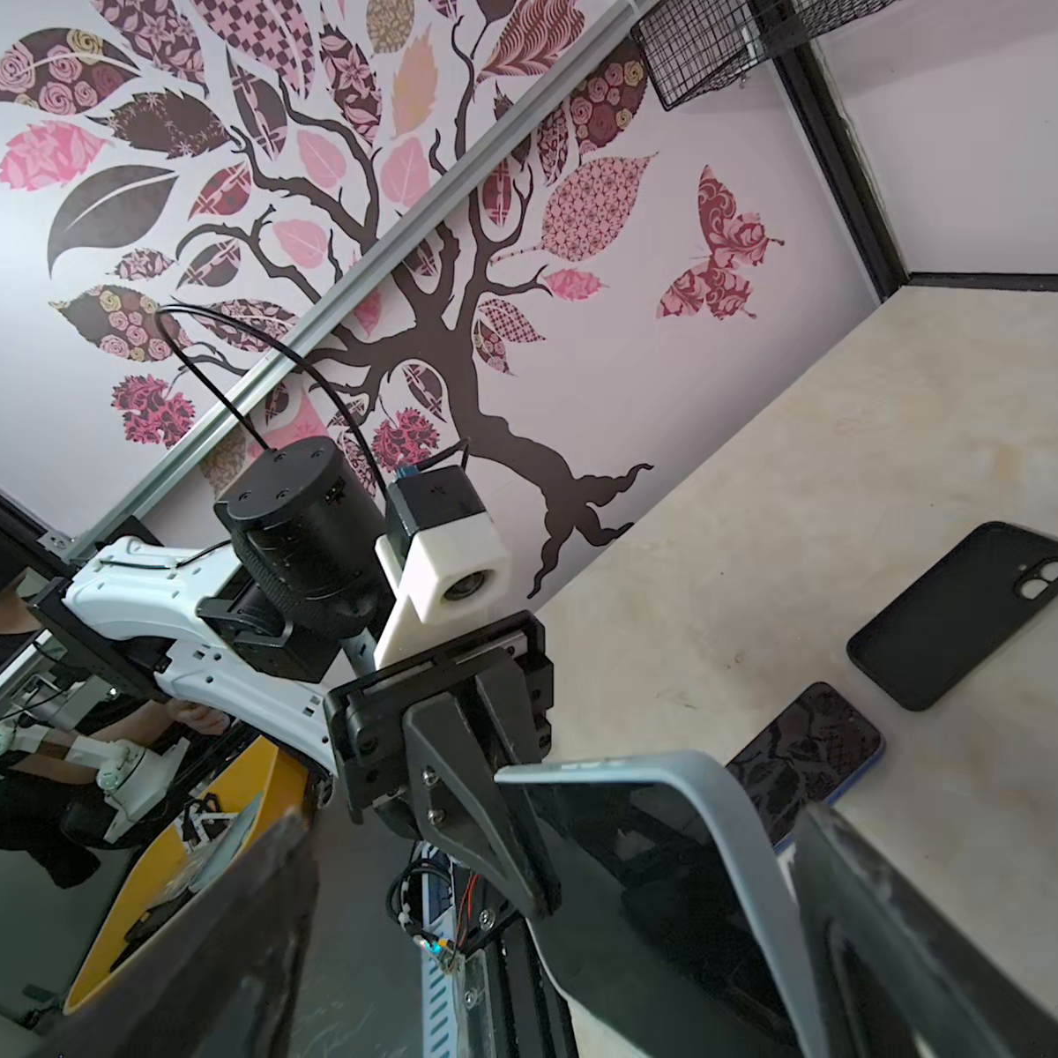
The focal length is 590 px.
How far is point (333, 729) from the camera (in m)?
0.238
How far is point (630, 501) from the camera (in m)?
0.863
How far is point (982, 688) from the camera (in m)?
0.387
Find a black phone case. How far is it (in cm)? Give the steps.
Position in the image: (960, 611)
Edge pixels: (877, 683), (1044, 537)
Size in pixels = √((1044 - 877)² + (683 - 537)²) = 222 px
Real size ≈ 15.2 cm
Distance = focal length × real size / size in pixels = 590 × 15.2 / 222 = 40.4 cm
